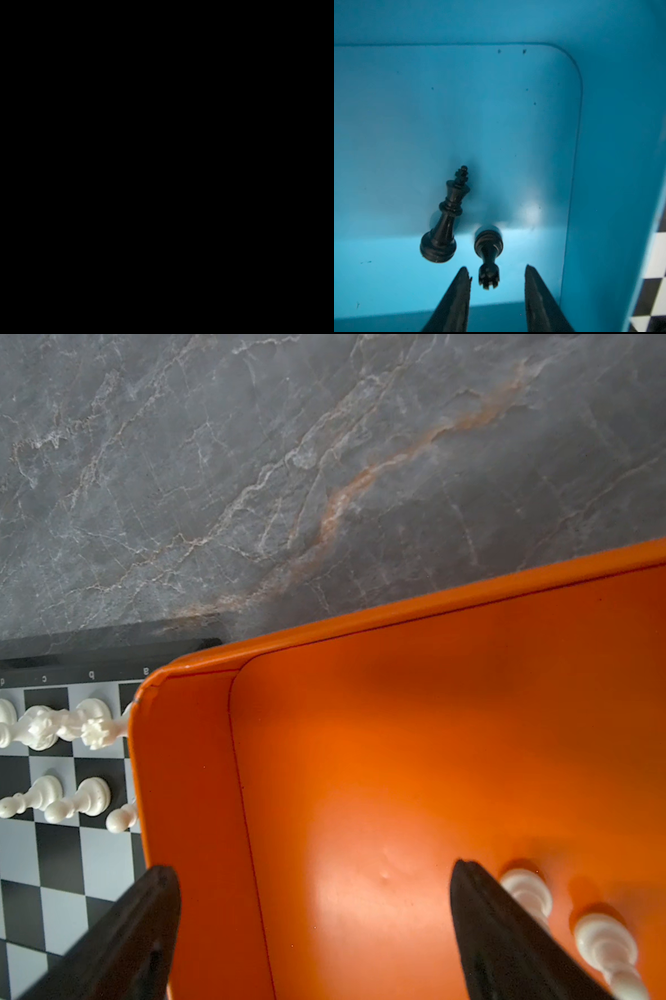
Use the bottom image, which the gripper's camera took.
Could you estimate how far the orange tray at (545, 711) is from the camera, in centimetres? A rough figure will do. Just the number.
13

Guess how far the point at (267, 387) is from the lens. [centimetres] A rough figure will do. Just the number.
15

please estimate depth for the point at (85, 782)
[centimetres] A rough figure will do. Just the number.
16

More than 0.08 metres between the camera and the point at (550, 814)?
yes

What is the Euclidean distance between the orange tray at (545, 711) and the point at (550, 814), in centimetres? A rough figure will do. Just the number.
3

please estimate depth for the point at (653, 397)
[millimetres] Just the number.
119

